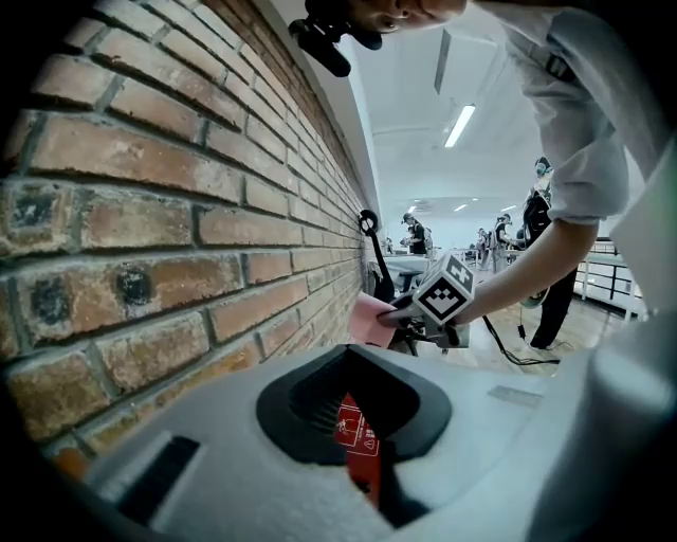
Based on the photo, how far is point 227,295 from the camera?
0.575 feet

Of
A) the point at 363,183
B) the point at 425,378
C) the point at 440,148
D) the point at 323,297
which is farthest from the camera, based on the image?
the point at 440,148

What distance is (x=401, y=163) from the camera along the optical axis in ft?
10.339

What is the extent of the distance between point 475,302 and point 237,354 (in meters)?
0.363

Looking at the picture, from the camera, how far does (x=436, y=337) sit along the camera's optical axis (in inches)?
9.90

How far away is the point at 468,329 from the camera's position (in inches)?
9.66

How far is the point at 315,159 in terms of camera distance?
1.485 ft

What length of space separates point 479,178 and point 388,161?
226.5cm

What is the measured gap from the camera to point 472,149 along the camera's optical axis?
8.030 feet

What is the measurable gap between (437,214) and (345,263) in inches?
196.09

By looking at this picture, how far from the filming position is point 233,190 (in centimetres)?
18.1

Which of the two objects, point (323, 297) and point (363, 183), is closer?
point (323, 297)

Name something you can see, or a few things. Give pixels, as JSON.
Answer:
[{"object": "box", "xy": [358, 434]}]

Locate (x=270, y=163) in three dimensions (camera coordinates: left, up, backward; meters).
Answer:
(0.133, 0.196, -0.251)

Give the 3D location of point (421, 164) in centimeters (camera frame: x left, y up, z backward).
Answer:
(-182.3, 238.8, -304.7)

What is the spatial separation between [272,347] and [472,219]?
592.6cm

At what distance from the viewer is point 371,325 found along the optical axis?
13.47 inches

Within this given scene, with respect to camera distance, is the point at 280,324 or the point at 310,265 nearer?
the point at 280,324
